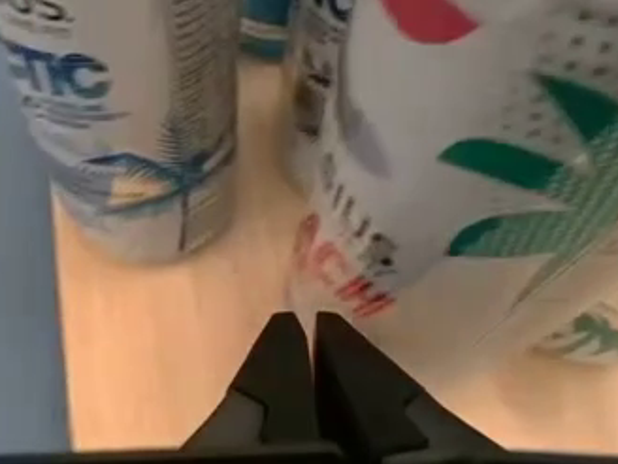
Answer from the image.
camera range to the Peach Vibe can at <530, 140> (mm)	77
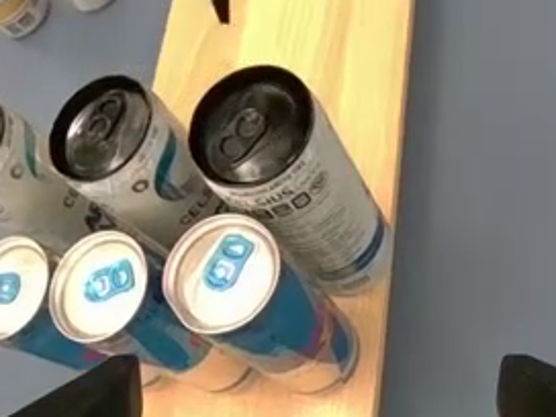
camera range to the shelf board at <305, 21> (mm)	472
